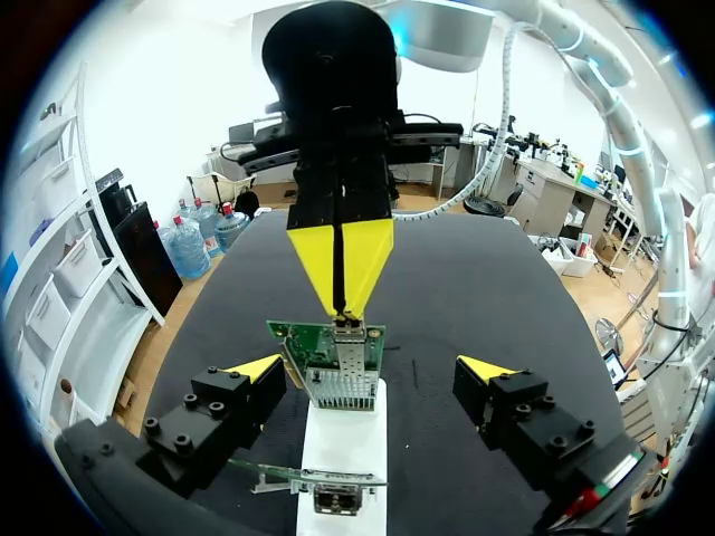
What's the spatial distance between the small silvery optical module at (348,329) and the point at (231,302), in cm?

Looks like 29.2 cm.

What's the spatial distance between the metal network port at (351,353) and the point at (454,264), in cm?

Looks like 32.3 cm.

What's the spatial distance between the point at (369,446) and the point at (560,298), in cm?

Looks like 40.7 cm.

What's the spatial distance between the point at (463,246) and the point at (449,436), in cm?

Looks like 35.5 cm.

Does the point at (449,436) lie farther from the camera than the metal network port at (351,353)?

yes

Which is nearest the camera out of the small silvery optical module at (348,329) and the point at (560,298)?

Going with the small silvery optical module at (348,329).

